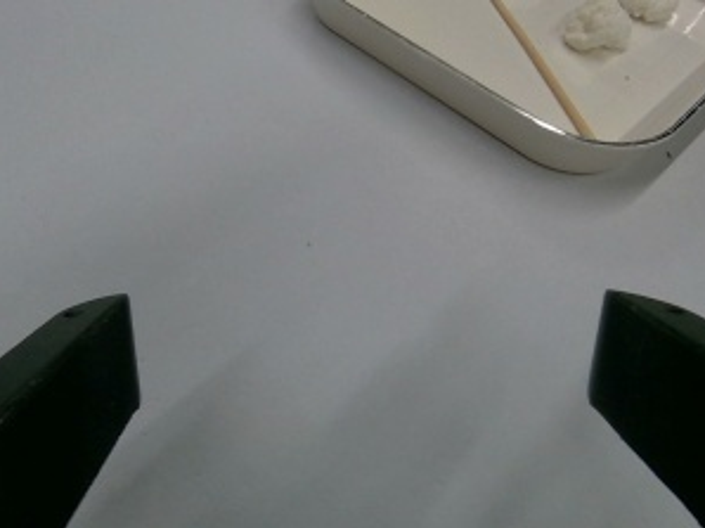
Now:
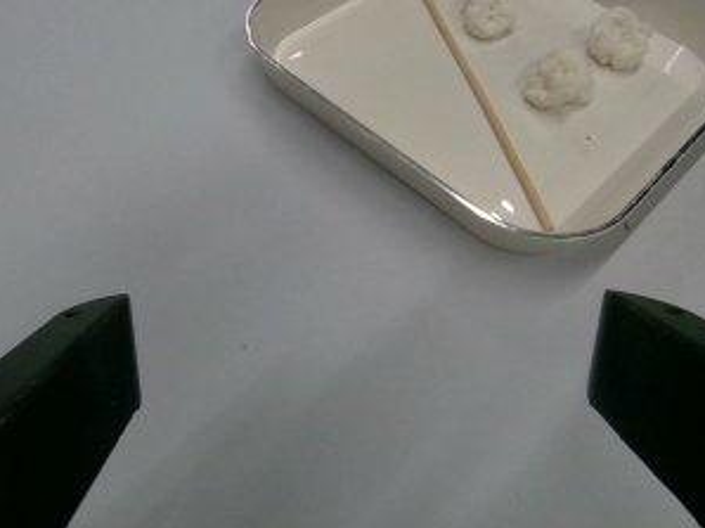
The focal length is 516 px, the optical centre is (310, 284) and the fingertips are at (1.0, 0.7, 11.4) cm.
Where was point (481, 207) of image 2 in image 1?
[533, 116]
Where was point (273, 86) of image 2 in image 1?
[322, 25]
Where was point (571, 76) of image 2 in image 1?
[611, 19]
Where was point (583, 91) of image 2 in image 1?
[622, 34]
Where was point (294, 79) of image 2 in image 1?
[349, 7]
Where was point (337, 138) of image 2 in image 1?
[386, 70]
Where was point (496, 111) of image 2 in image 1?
[539, 51]
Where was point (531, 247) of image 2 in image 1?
[581, 159]
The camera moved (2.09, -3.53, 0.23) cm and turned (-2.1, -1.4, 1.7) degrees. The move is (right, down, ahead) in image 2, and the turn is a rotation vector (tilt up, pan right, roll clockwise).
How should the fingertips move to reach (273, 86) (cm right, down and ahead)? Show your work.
In image 1: (322, 25)
Lens distortion: small
Corrected for the turn = (322, 25) rotated by (2.1, 1.4, -1.7) degrees = (327, 0)
Shift in y = 0 - 86 = -86 px
Pixels from centre = 0 - 284 = -284 px
Depth = (focal length · move down - pixels from centre · move ahead) / shift = (516 · (-3.53) - (-284) · 0.23) / (-86) = (-1821.48 - (-65.32)) / (-86) = -1756.16 / (-86) = 20.4 cm
Right of the camera = (x - centre x) · depth / focal length = (273 - 310) · 20.4 / 516 = -1.5 cm
Down from the camera = (y - centre y) · depth / focal length = (86 - 284) · 20.4 / 516 = -7.8 cm
Offset = (right, down, depth) - fingertips = (-1.5, -7.8, 20.4) - (1.0, 0.7, 11.4) = (-2.5, -8.5, 9.0) cm
Between the fingers? no
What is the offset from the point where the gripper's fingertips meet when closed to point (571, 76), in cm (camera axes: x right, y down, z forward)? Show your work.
In image 1: (611, 19)
Lens distortion: small
Corrected for the turn = (611, 19) rotated by (2.1, 1.4, -1.7) degrees = (626, -19)
Shift in y = -19 - 76 = -95 px
Pixels from centre = -19 - 284 = -303 px
Depth = (focal length · move down - pixels from centre · move ahead) / shift = (516 · (-3.53) - (-303) · 0.23) / (-95) = (-1821.48 - (-69.69)) / (-95) = -1751.79 / (-95) = 18.4 cm
Right of the camera = (x - centre x) · depth / focal length = (571 - 310) · 18.4 / 516 = 9.3 cm
Down from the camera = (y - centre y) · depth / focal length = (76 - 284) · 18.4 / 516 = -7.4 cm
Offset = (right, down, depth) - fingertips = (9.3, -7.4, 18.4) - (1.0, 0.7, 11.4) = (8.3, -8.1, 7.0) cm
Between the fingers? no
